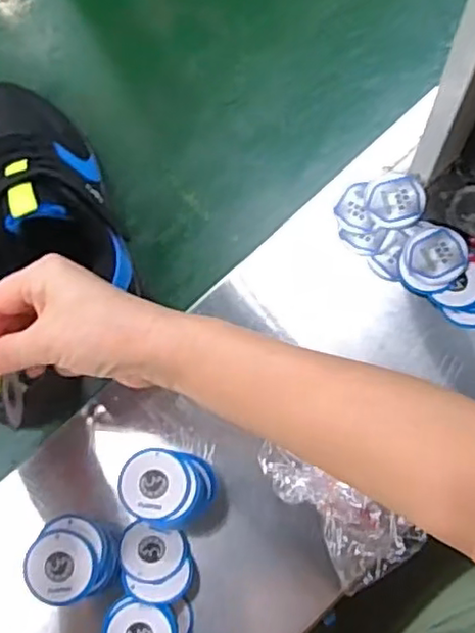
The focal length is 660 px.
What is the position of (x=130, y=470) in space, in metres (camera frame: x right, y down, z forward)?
(-0.073, 0.106, 0.446)

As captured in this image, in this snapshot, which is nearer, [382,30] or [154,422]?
[154,422]

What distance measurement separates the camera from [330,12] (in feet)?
2.128

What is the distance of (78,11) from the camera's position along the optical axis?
0.658 m

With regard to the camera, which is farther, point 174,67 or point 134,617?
point 174,67

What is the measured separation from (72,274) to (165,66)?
13.11 inches

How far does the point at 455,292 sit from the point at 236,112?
259 millimetres

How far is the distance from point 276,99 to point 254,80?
0.029m

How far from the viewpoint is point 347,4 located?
2.128ft

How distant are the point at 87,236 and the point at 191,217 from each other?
126 mm

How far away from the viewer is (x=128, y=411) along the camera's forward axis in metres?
0.515

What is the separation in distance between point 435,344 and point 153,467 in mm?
360

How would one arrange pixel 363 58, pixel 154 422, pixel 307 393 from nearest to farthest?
pixel 307 393
pixel 154 422
pixel 363 58

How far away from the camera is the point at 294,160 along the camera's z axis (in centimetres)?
59.9

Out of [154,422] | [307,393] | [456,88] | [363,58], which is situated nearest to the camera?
[307,393]

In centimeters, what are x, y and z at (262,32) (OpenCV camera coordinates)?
(2.4, -26.6, 64.7)

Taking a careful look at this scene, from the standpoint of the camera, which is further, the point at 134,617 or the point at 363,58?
the point at 363,58

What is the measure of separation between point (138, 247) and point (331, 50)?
0.867ft

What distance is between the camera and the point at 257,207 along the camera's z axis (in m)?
0.584

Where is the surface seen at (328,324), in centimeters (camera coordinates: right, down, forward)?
(10.3, 1.0, 74.6)

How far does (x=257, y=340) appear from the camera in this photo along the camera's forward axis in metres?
0.358

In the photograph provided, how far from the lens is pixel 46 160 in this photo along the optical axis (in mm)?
520

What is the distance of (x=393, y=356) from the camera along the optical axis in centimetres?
71.0
